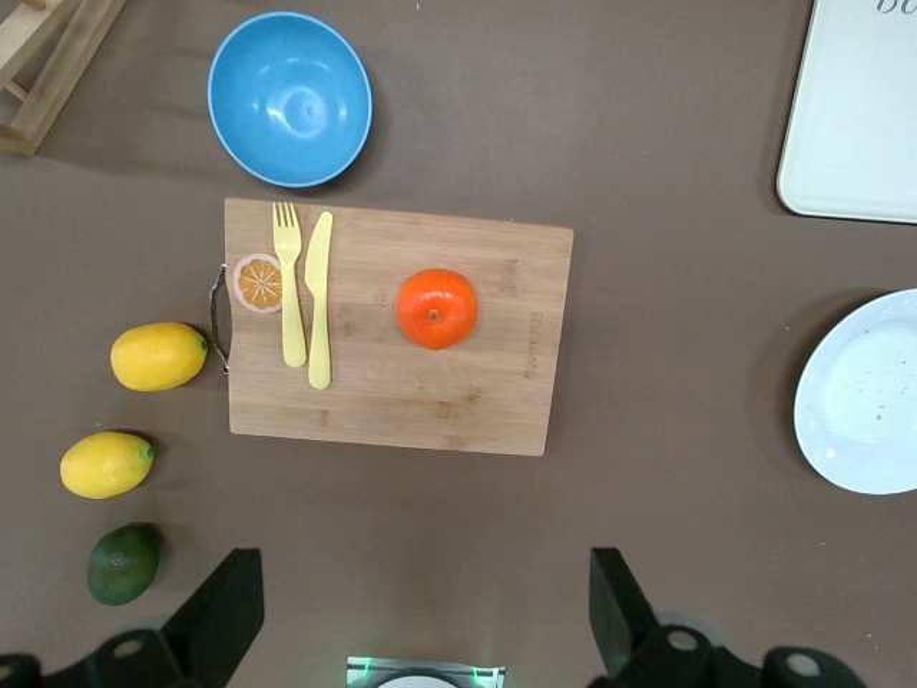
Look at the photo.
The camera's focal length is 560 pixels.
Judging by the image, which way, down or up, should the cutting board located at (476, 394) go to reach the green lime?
Down

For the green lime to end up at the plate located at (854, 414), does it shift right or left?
Right

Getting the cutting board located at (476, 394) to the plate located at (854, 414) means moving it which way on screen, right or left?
Right

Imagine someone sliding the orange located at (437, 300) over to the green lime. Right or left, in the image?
Left

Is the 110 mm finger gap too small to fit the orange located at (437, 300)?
Nope

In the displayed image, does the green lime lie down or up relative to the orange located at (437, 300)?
Down

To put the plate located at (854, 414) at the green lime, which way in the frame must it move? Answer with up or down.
Down

